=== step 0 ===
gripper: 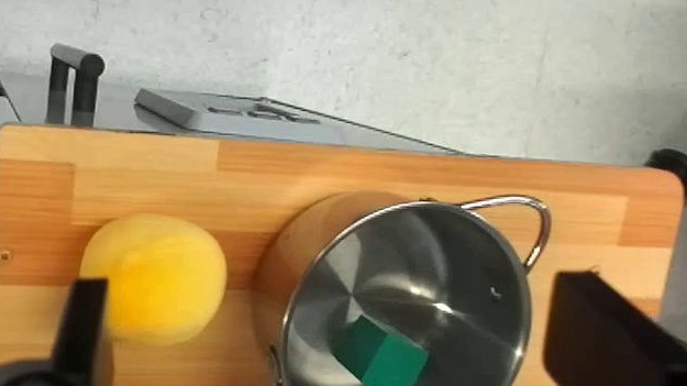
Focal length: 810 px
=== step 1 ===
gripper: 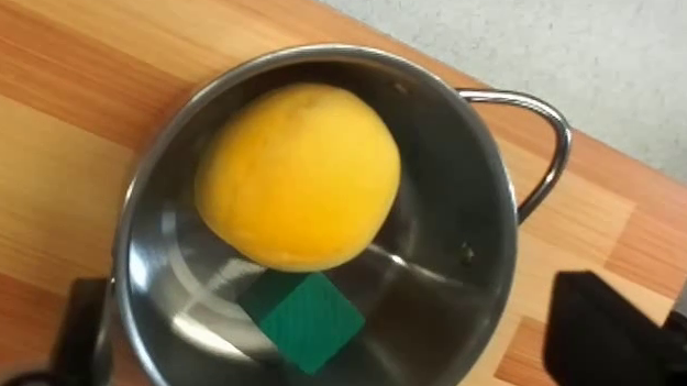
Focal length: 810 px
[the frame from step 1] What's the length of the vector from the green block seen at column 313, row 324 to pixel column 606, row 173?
0.148 metres
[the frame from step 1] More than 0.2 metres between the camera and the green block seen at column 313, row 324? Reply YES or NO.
YES
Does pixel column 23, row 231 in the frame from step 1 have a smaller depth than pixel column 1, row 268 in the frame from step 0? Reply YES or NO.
YES
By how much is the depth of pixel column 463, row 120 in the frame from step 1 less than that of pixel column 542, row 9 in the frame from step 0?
0.870 metres
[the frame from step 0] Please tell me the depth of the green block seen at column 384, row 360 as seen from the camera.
0.415 metres
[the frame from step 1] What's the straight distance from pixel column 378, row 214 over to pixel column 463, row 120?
0.044 metres
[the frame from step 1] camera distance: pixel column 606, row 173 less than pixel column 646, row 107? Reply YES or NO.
YES
